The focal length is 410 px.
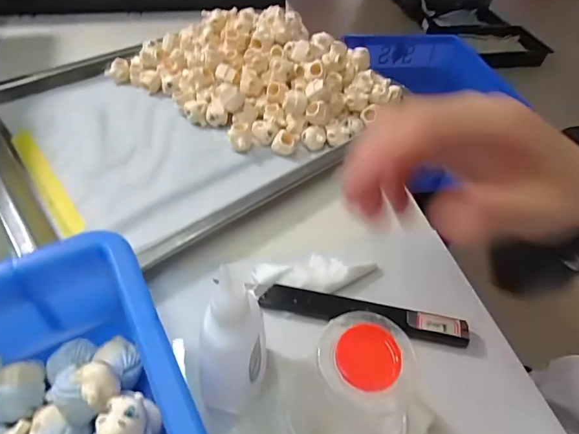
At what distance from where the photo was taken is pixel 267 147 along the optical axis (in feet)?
1.155

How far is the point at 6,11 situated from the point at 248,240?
45.2 centimetres

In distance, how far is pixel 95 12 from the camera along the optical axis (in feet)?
1.697

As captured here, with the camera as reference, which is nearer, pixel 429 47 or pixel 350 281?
pixel 350 281

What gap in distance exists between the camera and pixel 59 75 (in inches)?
15.18

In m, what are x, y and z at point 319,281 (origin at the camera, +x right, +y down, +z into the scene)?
(0.019, 0.040, 0.259)

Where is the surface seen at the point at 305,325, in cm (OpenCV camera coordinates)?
(1.0, 6.5, 24.8)

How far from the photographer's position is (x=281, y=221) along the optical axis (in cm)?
30.1

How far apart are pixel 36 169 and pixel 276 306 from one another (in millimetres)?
224

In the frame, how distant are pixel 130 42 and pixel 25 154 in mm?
248

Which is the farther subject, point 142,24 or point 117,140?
point 142,24

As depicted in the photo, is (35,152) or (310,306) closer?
(310,306)

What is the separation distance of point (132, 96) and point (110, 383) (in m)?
0.298

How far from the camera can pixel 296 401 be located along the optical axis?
21.1cm

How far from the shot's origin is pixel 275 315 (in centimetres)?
25.0

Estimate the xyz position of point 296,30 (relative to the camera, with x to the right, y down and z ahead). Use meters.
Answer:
(0.007, -0.193, 0.410)

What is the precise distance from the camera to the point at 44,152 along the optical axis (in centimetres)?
32.9

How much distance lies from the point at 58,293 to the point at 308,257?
0.147 metres

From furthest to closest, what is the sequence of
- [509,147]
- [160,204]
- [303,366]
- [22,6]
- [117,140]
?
1. [22,6]
2. [117,140]
3. [160,204]
4. [303,366]
5. [509,147]

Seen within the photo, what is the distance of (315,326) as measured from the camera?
248 millimetres

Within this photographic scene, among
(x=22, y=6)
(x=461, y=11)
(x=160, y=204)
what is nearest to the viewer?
(x=160, y=204)

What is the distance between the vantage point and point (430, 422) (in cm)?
20.9

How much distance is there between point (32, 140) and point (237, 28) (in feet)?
0.684
